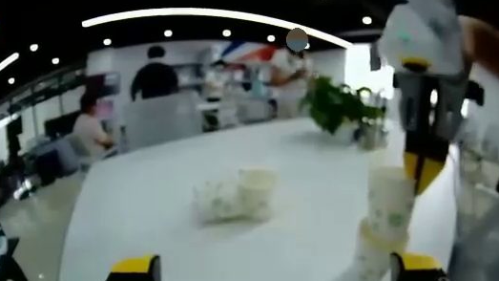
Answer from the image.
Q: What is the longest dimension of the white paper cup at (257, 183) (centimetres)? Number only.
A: 10.0
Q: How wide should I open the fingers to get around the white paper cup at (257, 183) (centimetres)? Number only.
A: 6.1
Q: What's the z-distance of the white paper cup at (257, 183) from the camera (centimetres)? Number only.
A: 39.3
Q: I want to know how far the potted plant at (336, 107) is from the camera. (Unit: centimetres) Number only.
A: 77.9
